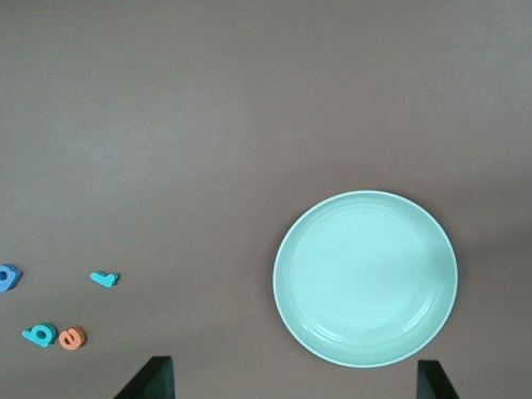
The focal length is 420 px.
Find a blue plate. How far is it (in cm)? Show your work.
Position in the image: (365, 268)
Edge pixels: (274, 279), (457, 279)
Size in the image = 457 - 274 = 183 px
Real size ≈ 19.8 cm
Depth = focal length · real size / size in the image = 420 · 19.8 / 183 = 45.4 cm
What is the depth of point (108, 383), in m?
0.495
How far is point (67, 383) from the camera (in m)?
0.495
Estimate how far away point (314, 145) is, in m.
0.445
